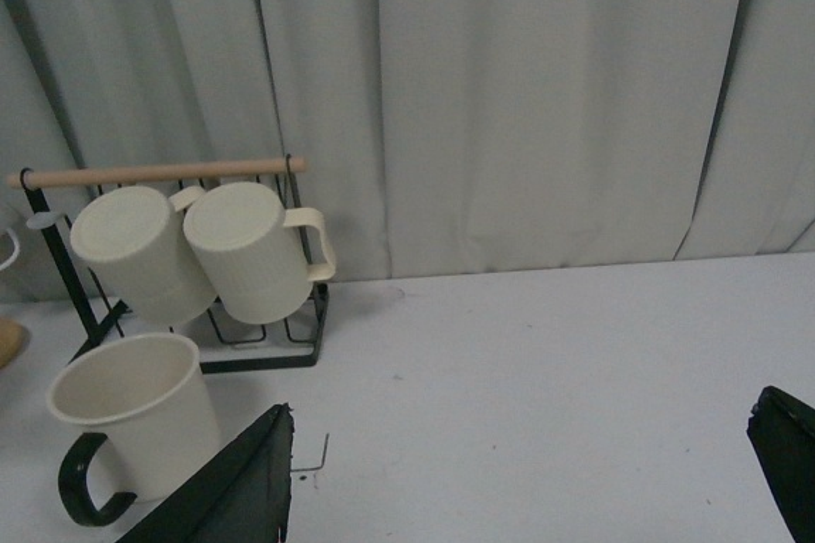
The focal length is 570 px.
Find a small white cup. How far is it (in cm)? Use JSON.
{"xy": [128, 238], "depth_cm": 42.1}
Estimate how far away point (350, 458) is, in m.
0.43
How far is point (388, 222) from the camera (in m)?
0.60
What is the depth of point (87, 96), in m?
0.50
